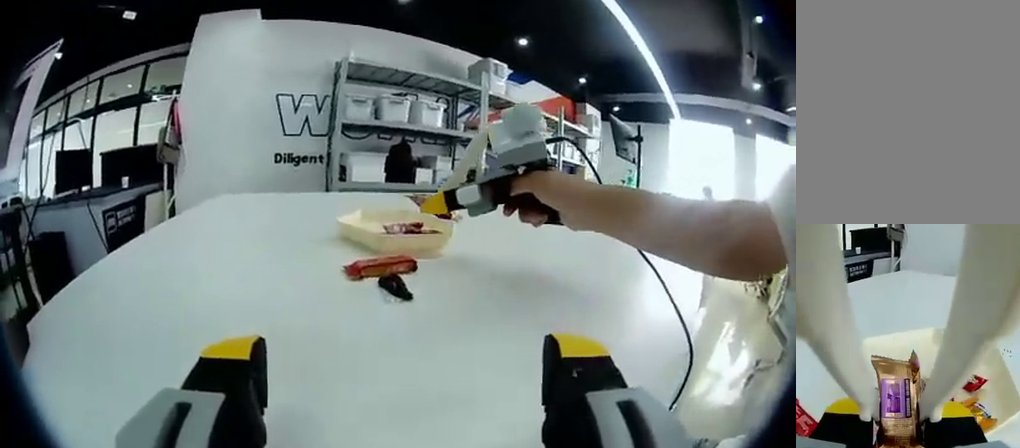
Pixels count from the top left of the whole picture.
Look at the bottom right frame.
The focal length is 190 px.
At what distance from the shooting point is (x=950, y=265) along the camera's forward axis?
234.2 cm

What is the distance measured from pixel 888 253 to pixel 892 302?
210.3cm

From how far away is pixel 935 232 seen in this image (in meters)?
2.172

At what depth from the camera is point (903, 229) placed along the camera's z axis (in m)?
2.199

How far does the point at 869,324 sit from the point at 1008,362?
0.282m

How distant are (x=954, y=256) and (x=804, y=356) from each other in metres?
2.408

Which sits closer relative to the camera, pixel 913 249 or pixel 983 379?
pixel 983 379

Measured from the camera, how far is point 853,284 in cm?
70.1

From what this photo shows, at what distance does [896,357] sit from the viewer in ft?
0.864

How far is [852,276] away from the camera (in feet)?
6.566

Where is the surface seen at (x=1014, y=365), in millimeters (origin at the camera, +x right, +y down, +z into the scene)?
(173, 53, 265)

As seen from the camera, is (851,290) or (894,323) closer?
(894,323)

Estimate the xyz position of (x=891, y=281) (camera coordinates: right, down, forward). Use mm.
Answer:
(-69, -227, 748)

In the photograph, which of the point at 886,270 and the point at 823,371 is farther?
the point at 886,270

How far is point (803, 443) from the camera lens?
0.053 m

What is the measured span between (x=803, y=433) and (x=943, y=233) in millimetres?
2544

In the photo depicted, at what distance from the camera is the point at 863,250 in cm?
213.0
